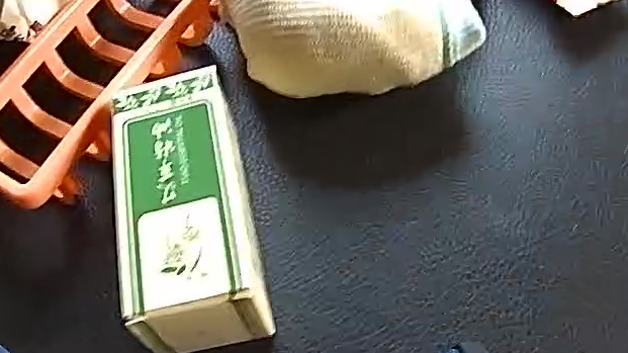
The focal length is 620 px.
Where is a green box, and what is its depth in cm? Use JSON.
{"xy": [192, 285], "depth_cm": 14.0}
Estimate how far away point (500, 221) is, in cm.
16.3
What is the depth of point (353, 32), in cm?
16.3
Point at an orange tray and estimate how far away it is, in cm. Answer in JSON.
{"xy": [198, 2], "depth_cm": 20.5}
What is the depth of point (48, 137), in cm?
21.2
